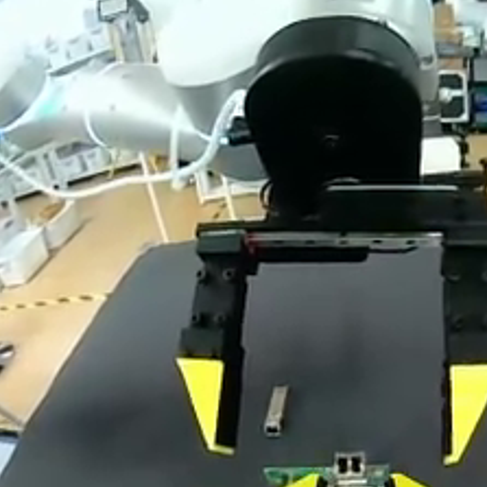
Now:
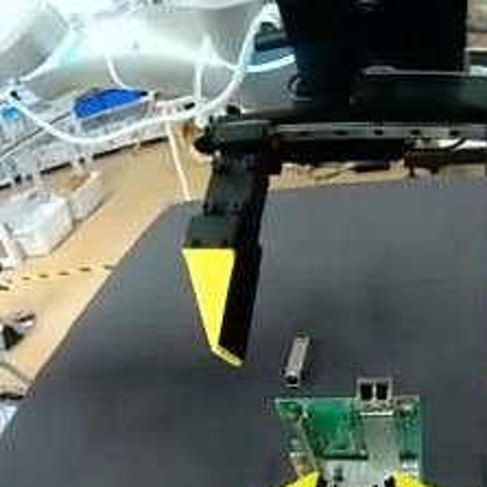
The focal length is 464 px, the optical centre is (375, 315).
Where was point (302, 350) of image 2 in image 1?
[281, 399]
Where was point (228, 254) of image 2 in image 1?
[217, 365]
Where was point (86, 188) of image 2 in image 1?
[61, 217]
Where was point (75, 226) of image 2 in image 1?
[51, 254]
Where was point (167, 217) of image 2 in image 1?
[144, 261]
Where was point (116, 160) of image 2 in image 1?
[91, 187]
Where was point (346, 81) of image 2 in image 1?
[313, 198]
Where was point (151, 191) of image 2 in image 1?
[127, 226]
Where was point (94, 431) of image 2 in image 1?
[89, 478]
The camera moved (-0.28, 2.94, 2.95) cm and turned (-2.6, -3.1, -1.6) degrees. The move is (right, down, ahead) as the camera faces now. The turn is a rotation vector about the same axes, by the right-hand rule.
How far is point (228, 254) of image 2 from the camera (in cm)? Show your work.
Match in image 1: (217, 365)
Lens distortion: too large to triangulate
Depth ≈ 15.5 cm
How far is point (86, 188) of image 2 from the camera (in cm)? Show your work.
Match in image 1: (61, 217)
Lens distortion: too large to triangulate
Depth ≈ 286.0 cm
